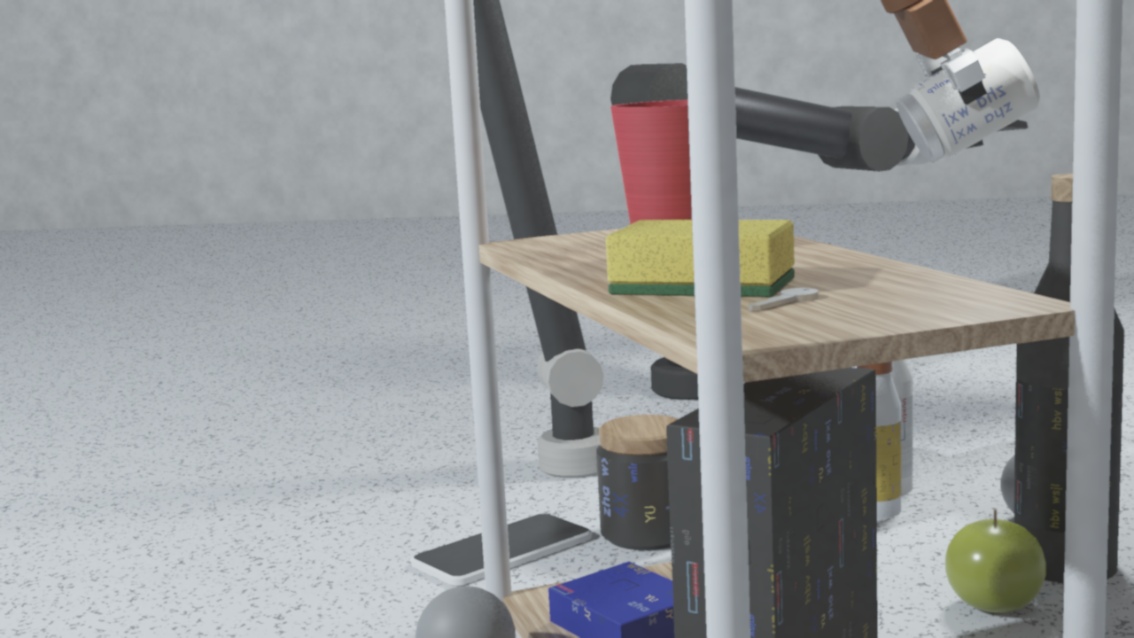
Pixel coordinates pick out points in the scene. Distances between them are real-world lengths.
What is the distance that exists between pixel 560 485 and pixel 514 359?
1.790ft

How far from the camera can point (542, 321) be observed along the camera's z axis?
4.261 ft

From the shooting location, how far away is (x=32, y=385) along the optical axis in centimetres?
183.3

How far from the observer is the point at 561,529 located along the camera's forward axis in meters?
1.156

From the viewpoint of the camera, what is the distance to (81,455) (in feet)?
4.881

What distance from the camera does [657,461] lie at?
110.0 centimetres

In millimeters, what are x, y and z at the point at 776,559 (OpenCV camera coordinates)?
(110, 126, 707)

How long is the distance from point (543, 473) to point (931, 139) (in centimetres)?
50.7

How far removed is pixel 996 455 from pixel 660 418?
37.8 centimetres

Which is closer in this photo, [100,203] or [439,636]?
[439,636]

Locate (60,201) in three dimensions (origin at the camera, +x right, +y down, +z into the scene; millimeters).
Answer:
(-1355, -314, 3613)

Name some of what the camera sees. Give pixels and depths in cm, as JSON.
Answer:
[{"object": "jar", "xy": [634, 482], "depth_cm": 110.3}, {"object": "phone", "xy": [523, 546], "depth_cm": 112.2}]

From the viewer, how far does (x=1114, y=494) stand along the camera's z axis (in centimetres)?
100.3

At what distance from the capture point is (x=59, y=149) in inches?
141.04

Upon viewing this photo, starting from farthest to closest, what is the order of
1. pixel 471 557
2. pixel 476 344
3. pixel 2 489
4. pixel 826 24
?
pixel 826 24
pixel 2 489
pixel 471 557
pixel 476 344

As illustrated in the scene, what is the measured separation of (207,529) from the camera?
122.9 cm

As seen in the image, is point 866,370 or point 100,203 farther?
point 100,203

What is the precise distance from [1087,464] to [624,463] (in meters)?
0.501
